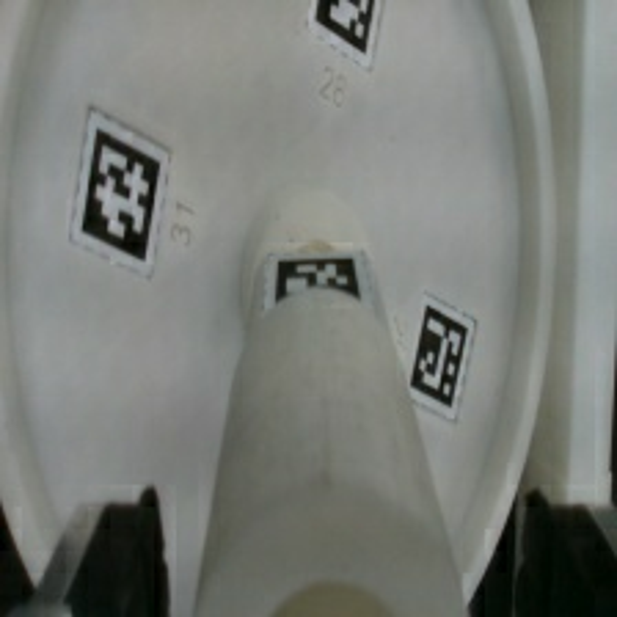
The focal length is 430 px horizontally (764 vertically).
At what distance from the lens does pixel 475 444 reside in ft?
0.618

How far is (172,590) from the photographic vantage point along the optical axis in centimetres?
16.3

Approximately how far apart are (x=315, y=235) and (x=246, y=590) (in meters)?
0.087

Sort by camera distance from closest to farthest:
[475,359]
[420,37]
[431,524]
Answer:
[431,524] → [420,37] → [475,359]

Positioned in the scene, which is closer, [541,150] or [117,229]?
[117,229]

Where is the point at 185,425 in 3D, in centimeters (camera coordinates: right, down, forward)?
(-4.6, 2.5, 15.8)

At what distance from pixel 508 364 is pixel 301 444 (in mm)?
148

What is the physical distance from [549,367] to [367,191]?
87 millimetres

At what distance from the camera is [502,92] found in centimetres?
17.4

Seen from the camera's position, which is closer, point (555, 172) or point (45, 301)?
point (45, 301)

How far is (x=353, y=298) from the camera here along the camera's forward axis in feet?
0.318

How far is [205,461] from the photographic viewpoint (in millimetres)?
161

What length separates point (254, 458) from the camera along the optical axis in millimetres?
68

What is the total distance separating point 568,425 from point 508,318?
3.3cm

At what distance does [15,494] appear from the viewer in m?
0.137

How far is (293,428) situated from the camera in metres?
0.068

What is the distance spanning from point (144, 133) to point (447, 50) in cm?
11.2

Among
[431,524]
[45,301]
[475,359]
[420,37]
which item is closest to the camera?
[431,524]

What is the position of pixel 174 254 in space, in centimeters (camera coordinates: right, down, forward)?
(-4.8, -0.9, 15.1)

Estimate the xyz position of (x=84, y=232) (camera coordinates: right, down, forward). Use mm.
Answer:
(-75, -13, 143)

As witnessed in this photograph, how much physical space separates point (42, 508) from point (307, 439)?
0.121m

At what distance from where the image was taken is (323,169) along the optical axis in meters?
0.161
